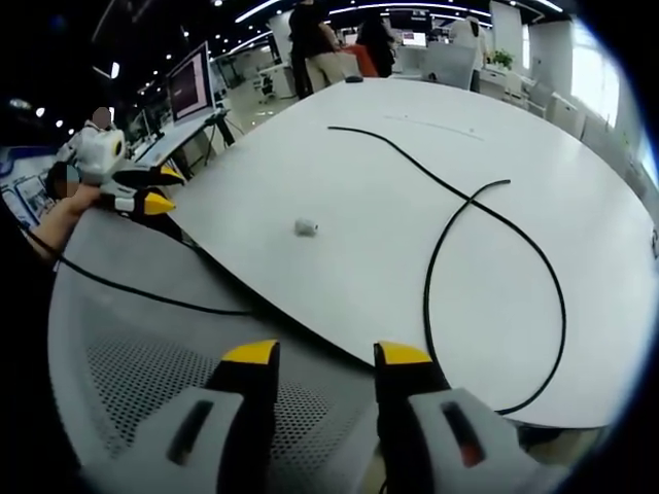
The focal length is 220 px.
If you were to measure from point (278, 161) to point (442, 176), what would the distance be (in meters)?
0.362

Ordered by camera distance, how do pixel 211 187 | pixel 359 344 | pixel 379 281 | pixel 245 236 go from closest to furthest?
pixel 359 344 < pixel 379 281 < pixel 245 236 < pixel 211 187

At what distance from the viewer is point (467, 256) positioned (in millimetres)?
248

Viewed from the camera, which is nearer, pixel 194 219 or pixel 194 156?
pixel 194 219

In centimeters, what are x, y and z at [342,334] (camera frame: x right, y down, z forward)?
(1.4, 9.5, 22.9)

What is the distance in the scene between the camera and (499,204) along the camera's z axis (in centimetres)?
28.2

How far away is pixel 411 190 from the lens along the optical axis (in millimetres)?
335

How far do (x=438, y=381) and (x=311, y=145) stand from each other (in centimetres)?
53.1

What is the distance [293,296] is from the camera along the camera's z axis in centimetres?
26.9

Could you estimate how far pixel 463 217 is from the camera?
28.4 cm

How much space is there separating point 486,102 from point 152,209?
111.9 cm

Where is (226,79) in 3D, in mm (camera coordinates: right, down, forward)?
(-2671, -4379, 3834)

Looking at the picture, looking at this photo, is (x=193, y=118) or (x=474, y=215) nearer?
(x=474, y=215)

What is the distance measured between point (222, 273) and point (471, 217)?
1.339 ft

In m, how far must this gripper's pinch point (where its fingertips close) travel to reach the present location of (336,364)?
0.107

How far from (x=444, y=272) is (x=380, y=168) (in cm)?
23.6

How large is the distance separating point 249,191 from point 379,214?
27.7 cm

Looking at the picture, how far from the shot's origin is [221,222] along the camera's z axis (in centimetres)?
39.0

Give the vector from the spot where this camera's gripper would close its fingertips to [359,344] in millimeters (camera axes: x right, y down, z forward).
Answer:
(29, 41, 94)

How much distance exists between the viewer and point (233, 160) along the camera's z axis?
0.554 meters

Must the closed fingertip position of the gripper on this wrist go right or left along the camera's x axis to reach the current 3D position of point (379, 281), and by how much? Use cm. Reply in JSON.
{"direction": "right", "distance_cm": 5.6}

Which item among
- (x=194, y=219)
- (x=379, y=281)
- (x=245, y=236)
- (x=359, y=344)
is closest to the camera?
(x=359, y=344)

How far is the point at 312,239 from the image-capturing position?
317 millimetres

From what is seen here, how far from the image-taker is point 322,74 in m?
1.691

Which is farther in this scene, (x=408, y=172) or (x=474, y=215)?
(x=408, y=172)

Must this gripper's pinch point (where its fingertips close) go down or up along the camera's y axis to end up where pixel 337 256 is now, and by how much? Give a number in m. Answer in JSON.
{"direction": "up", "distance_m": 0.052}

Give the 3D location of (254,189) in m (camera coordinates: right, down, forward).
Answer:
(-0.158, -0.126, 0.428)
